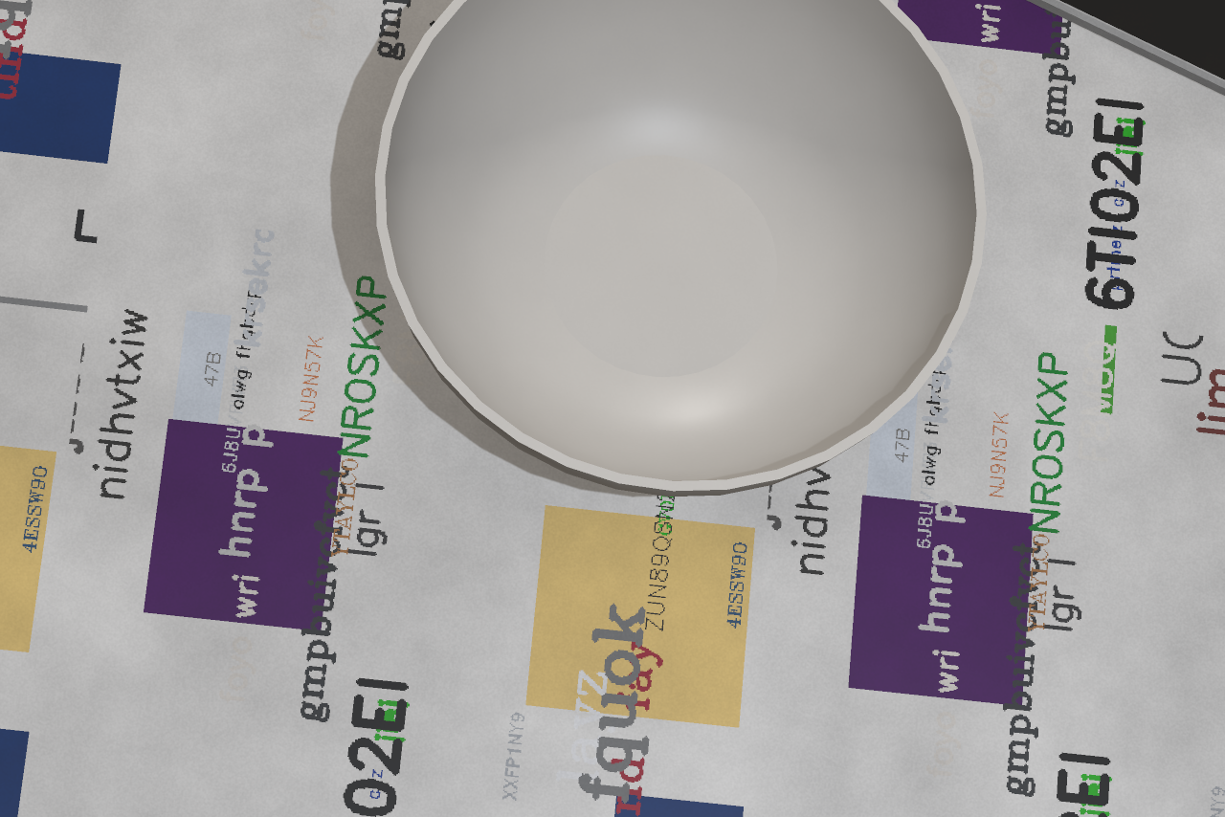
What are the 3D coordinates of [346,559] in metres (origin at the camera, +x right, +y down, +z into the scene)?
(-0.082, 0.046, 1.147)

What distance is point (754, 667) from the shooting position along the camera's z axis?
1148 mm

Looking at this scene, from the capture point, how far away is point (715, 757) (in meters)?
1.139

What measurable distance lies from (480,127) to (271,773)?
0.693 feet

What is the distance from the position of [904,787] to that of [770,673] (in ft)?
0.176

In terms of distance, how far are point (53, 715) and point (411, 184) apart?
0.194 meters

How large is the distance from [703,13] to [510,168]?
78 millimetres

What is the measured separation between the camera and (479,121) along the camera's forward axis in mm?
1165

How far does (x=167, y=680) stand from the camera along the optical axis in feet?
3.711

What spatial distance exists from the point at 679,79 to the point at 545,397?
0.115 metres

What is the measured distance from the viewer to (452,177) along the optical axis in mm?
1159

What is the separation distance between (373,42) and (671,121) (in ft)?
0.324

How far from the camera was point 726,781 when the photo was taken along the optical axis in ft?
3.731

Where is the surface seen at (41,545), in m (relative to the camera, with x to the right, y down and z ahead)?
(-0.174, 0.042, 1.140)

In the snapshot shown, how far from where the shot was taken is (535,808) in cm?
113.0

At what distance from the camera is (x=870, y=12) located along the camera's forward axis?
1.147m

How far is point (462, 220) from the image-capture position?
116.2cm

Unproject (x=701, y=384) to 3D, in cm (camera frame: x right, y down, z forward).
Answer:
(2.8, -0.8, 116.7)
